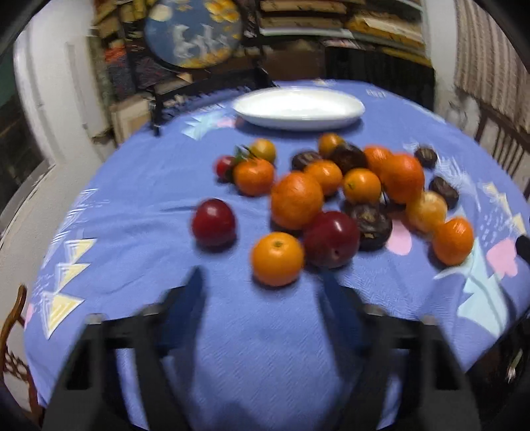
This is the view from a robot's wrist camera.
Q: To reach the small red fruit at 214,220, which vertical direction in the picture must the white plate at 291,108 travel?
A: down
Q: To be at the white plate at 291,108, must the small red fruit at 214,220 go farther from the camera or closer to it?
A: farther
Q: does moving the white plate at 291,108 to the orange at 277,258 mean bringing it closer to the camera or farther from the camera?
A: closer
